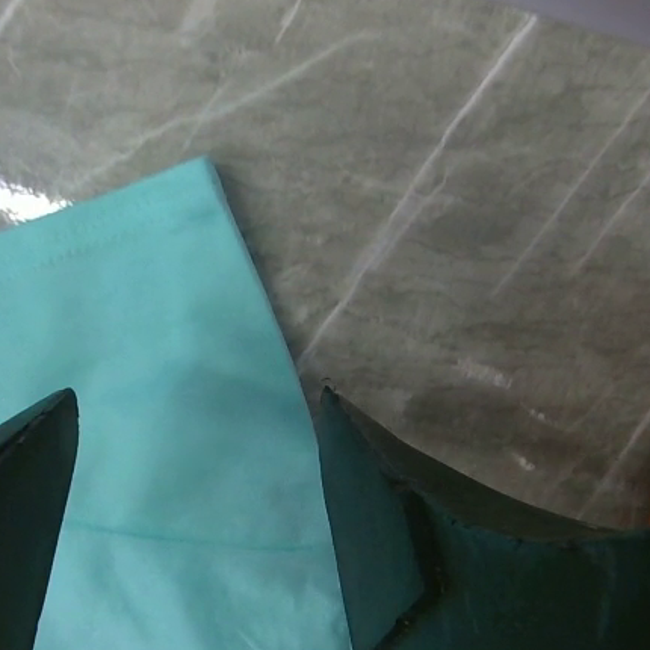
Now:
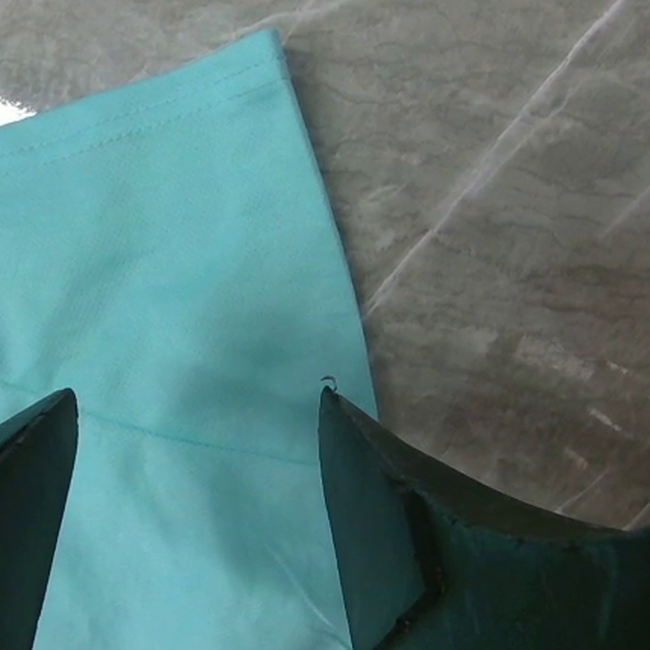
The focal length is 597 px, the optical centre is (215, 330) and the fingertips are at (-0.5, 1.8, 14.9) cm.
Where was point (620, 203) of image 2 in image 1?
[504, 265]
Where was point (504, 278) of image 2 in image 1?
[411, 341]
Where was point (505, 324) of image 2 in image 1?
[417, 382]
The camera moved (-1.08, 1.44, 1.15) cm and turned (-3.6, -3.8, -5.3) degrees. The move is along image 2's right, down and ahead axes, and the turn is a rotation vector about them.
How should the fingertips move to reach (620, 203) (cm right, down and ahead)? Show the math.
Match in image 1: (504, 265)
Lens distortion: small
Corrected for the turn = (504, 265) rotated by (3.6, 3.8, 5.3) degrees = (564, 254)
Parallax in x = 564 - 620 = -56 px
Pixels from centre = 564 - 215 = 349 px
Depth = (focal length · move right - pixels from centre · move ahead) / parallax = (597 · (-1.08) - 349 · 1.15) / (-56) = (-644.76 - 401.35) / (-56) = -1046.11 / (-56) = 18.7 cm
Right of the camera ≈ 12.8 cm
Down from the camera ≈ -4.1 cm
From the fingertips = (right, down, depth) - fingertips = (12.8, -4.1, 18.7) - (-0.5, 1.8, 14.9) = (13.3, -5.9, 3.8) cm
Between the fingers? no
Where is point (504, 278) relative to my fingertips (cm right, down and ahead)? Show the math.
Match in image 1: (411, 341)
Lens distortion: small
Corrected for the turn = (411, 341) rotated by (3.6, 3.8, 5.3) degrees = (456, 324)
Parallax in x = 456 - 504 = -48 px
Pixels from centre = 456 - 215 = 241 px
Depth = (focal length · move right - pixels from centre · move ahead) / parallax = (597 · (-1.08) - 241 · 1.15) / (-48) = (-644.76 - 277.15) / (-48) = -921.91 / (-48) = 19.2 cm
Right of the camera = (x - centre x) · depth / focal length = (504 - 215) · 19.2 / 597 = 9.3 cm
Down from the camera = (y - centre y) · depth / focal length = (278 - 330) · 19.2 / 597 = -1.7 cm
From the fingertips = (right, down, depth) - fingertips = (9.3, -1.7, 19.2) - (-0.5, 1.8, 14.9) = (9.8, -3.5, 4.3) cm
Between the fingers? no
